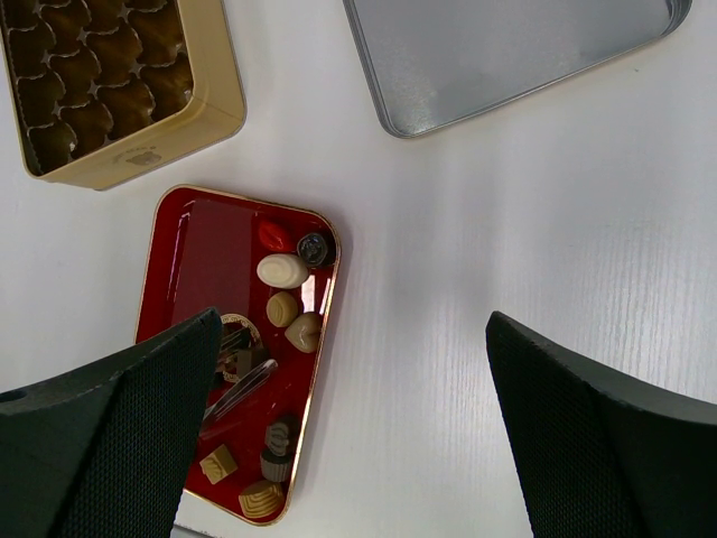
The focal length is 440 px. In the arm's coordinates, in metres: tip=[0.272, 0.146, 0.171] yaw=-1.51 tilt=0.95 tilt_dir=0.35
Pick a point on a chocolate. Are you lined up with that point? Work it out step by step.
Chocolate: at (275, 465)
Going straight down, the gripper lands at: (441, 300)
Gap right in the image ≈ -0.117 m
Gap up in the image ≈ -0.122 m
Image right, in the arm's axes = (cos(yaw), sin(yaw)) = (cos(-1.51), sin(-1.51)) = (0.061, -0.998)
Image up, in the arm's axes = (-sin(yaw), cos(yaw)) = (0.998, 0.061)
Move = gap right × image right + gap up × image up = -0.117 × (0.061, -0.998) + (-0.122) × (0.998, 0.061) = (-0.129, 0.109) m
Goal = tip + move = (0.272, 0.146) + (-0.129, 0.109) = (0.143, 0.255) m
Distance to move = √((-0.129)² + 0.109²) = 0.169 m
Lined up (within 0.02 m)? 0.169 ≥ 0.02, so no
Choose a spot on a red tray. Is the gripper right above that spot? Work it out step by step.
Red tray: at (207, 249)
Going straight down, the gripper lands at: (441, 300)
Gap right in the image ≈ -0.189 m
Gap up in the image ≈ 0.038 m
Image right, in the arm's axes = (cos(yaw), sin(yaw)) = (cos(-1.51), sin(-1.51)) = (0.061, -0.998)
Image up, in the arm's axes = (-sin(yaw), cos(yaw)) = (0.998, 0.061)
Move = gap right × image right + gap up × image up = -0.189 × (0.061, -0.998) + 0.038 × (0.998, 0.061) = (0.026, 0.191) m
Goal = tip + move = (0.272, 0.146) + (0.026, 0.191) = (0.298, 0.337) m
Distance to move = √(0.026² + 0.191²) = 0.193 m
Lined up (within 0.02 m)? 0.193 ≥ 0.02, so no
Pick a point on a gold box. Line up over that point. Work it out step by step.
Gold box: at (130, 83)
Going straight down, the gripper lands at: (441, 300)
Gap right in the image ≈ -0.224 m
Gap up in the image ≈ 0.161 m
Image right, in the arm's axes = (cos(yaw), sin(yaw)) = (cos(-1.51), sin(-1.51)) = (0.061, -0.998)
Image up, in the arm's axes = (-sin(yaw), cos(yaw)) = (0.998, 0.061)
Move = gap right × image right + gap up × image up = -0.224 × (0.061, -0.998) + 0.161 × (0.998, 0.061) = (0.147, 0.233) m
Goal = tip + move = (0.272, 0.146) + (0.147, 0.233) = (0.419, 0.379) m
Distance to move = √(0.147² + 0.233²) = 0.275 m
Lined up before moving (within 0.02 m)? 0.275 ≥ 0.02, so no
